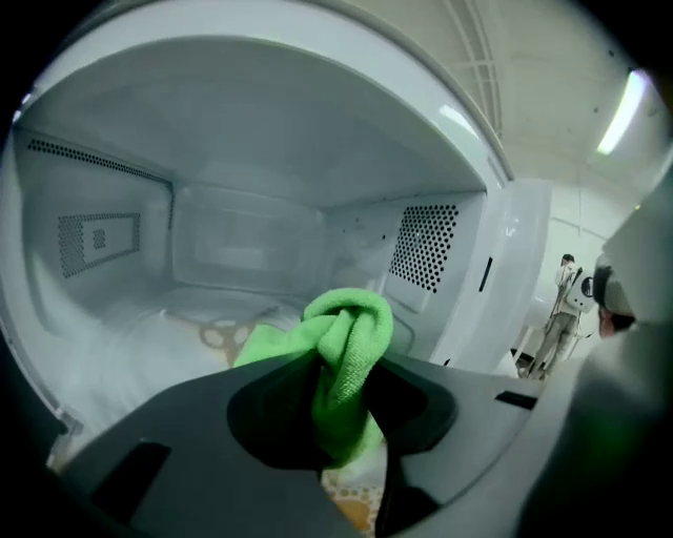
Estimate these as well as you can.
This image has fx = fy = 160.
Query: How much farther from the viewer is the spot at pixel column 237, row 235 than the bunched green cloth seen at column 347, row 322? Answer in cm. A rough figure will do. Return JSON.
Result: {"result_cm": 16}
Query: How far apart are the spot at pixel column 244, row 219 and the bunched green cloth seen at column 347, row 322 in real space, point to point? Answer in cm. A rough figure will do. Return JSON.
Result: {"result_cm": 26}
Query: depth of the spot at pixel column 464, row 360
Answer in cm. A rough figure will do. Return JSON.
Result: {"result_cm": 10}
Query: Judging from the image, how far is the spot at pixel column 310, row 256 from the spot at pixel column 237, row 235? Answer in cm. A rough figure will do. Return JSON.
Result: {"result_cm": 14}
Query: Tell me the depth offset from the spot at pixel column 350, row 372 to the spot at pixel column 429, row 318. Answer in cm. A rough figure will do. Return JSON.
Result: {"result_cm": 2}
